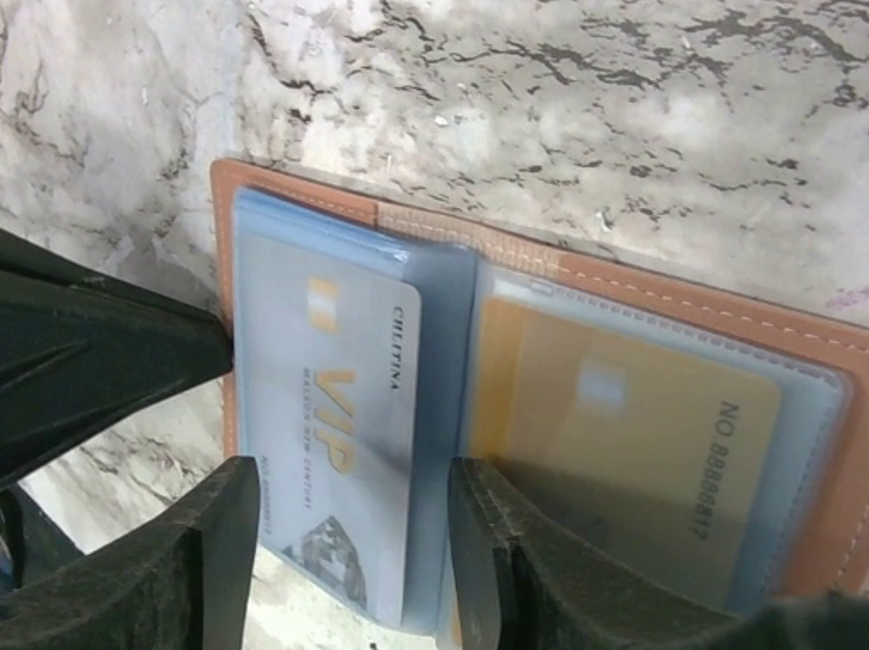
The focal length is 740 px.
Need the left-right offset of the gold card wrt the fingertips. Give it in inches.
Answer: 1.8 right
